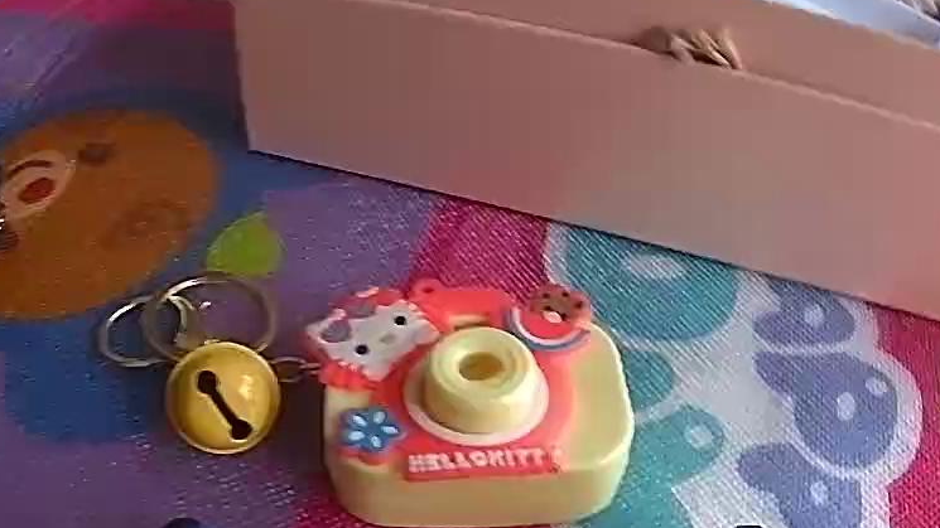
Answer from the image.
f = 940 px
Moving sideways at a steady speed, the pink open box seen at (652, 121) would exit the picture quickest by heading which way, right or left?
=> right
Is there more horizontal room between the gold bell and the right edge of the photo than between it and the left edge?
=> yes
